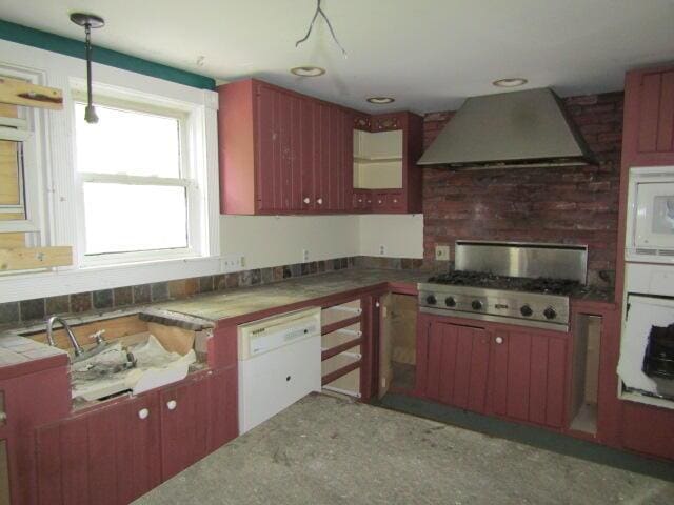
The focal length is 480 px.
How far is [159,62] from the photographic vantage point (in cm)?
265

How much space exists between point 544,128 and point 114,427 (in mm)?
2881

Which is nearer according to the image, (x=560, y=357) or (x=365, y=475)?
(x=365, y=475)

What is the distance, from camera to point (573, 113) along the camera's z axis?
3363 millimetres

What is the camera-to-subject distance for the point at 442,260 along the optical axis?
3992 mm

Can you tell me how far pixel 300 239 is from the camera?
376 centimetres

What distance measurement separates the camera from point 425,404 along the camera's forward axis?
3469 mm

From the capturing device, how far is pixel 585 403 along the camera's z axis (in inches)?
133

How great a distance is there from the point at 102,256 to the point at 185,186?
667mm

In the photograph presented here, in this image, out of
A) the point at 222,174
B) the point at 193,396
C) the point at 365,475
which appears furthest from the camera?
the point at 222,174

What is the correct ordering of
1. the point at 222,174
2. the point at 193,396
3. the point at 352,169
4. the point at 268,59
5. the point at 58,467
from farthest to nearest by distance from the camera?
the point at 352,169, the point at 222,174, the point at 268,59, the point at 193,396, the point at 58,467

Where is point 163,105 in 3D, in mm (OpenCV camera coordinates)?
(-1018, -863, 2795)

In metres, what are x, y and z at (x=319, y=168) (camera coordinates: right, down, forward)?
(-0.12, -0.60, 3.40)

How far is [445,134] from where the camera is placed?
134 inches

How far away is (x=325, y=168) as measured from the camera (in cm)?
346

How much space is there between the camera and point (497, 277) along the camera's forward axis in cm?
362

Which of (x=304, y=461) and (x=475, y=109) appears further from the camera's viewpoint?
(x=475, y=109)

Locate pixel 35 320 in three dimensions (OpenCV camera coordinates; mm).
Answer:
(-1400, 315, 2207)

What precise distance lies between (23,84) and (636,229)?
3170mm

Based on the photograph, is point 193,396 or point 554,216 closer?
point 193,396

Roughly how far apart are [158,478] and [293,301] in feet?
3.64

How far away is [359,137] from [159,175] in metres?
1.72

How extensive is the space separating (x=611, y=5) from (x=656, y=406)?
2145 mm
